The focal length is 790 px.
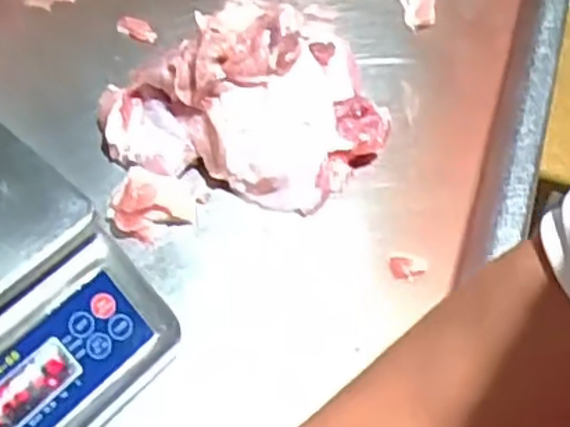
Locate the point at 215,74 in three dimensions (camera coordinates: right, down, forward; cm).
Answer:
(-5.7, -11.4, 64.6)

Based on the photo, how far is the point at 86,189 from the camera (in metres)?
0.684

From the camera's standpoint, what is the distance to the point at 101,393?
0.537m

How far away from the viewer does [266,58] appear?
2.111 ft

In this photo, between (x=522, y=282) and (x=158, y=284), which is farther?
(x=158, y=284)

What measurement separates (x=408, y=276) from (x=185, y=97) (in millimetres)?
236

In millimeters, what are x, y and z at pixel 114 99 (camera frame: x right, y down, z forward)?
(-154, -103, 713)

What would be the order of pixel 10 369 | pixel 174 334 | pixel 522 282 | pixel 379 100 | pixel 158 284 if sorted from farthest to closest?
pixel 379 100
pixel 158 284
pixel 174 334
pixel 10 369
pixel 522 282

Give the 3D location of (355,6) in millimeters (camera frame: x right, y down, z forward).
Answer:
(73, -214, 813)

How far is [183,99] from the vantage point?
0.661 m

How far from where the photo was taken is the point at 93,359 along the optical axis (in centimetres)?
53.3

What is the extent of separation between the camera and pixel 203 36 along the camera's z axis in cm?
66.4

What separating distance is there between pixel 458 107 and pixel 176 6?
299 mm

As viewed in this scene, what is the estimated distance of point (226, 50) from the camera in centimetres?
64.3

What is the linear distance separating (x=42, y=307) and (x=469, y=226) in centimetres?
35.9

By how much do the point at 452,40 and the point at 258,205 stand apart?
0.293 metres

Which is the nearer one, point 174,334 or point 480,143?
point 174,334

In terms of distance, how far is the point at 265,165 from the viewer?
2.168 ft

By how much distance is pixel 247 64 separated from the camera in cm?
64.7

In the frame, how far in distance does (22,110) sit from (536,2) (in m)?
0.523

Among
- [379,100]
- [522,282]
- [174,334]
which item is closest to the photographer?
[522,282]

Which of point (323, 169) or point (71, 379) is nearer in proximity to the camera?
point (71, 379)

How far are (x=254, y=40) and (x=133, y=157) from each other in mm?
141
